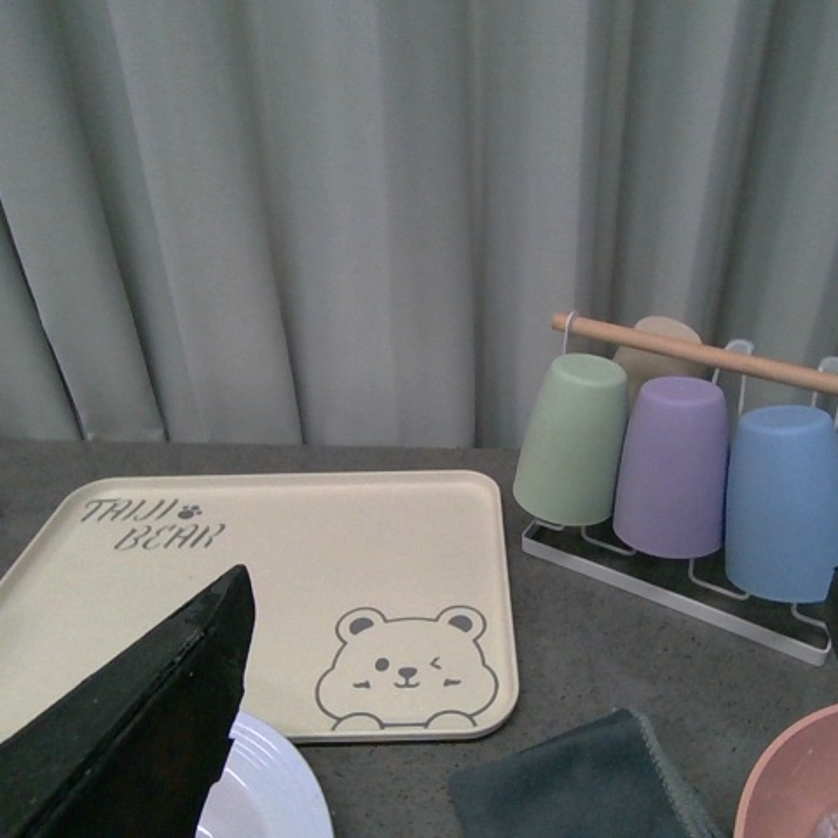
Which horizontal side of the pink bowl at (795,772) does the robot's hand occupy in the photo?
left
Quick question: up or down in the image to get the gripper away from the pink bowl at (795,772)?
up
To bring the plate at (267,795) to the pink bowl at (795,772), should the robot move it toward the left or the right side of the image?
right
